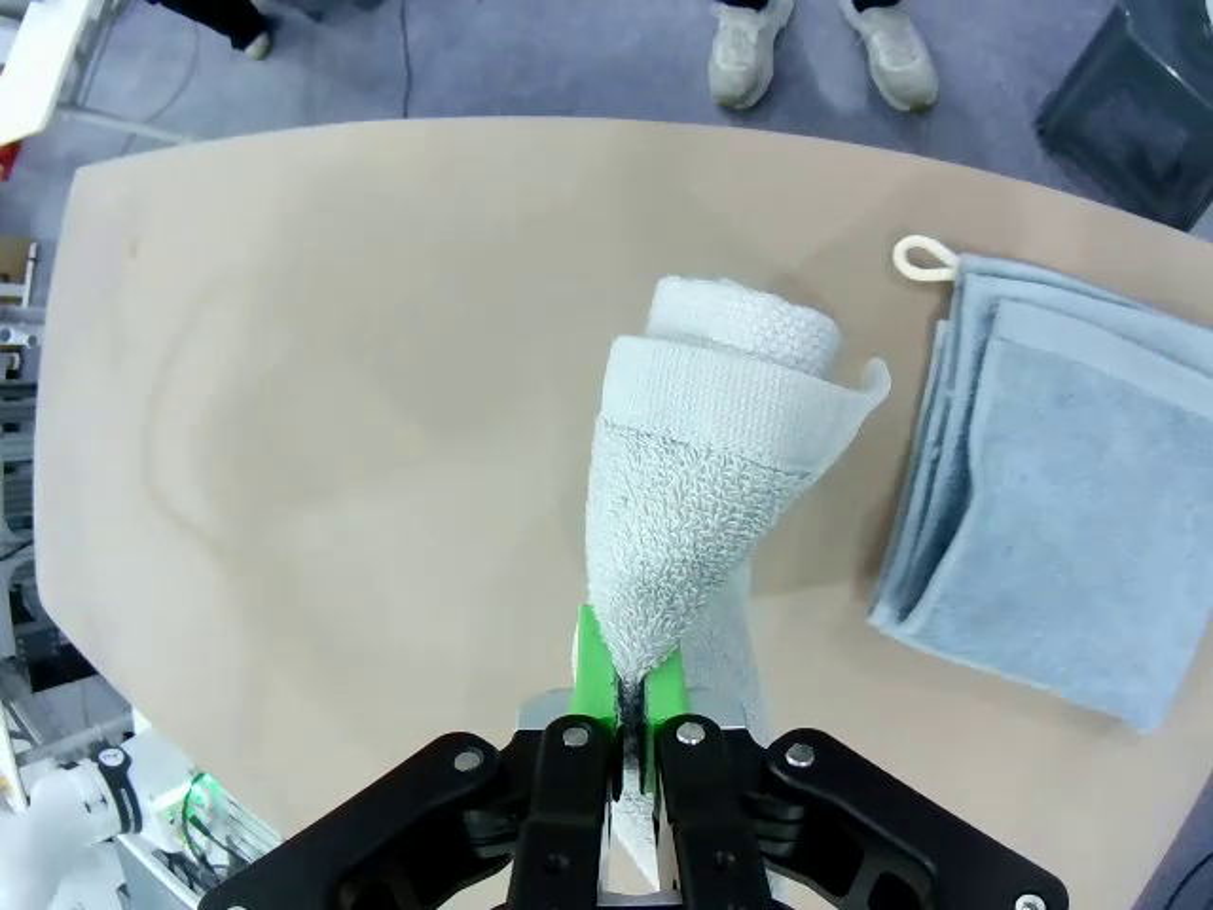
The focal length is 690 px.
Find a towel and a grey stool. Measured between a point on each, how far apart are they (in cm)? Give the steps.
Towel: pixel (723, 418), depth ≈ 11.4 cm
Grey stool: pixel (1130, 112), depth ≈ 71.0 cm
Offset across the image ≈ 92.4 cm
Depth offset = 71.0 - 11.4 = 59.6 cm
Total distance = √(offset across the image² + depth offset²) = √(92.4² + 59.6²) = 110.0 cm
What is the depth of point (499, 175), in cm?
38.5
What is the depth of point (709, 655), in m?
0.135
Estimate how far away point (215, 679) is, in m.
0.533
